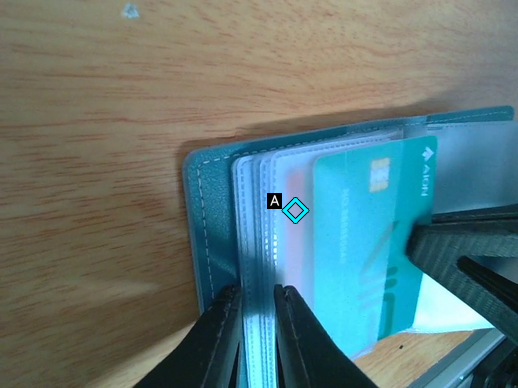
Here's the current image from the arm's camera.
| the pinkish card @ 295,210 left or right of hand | right |
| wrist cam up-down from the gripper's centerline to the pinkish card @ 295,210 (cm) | 3 up |
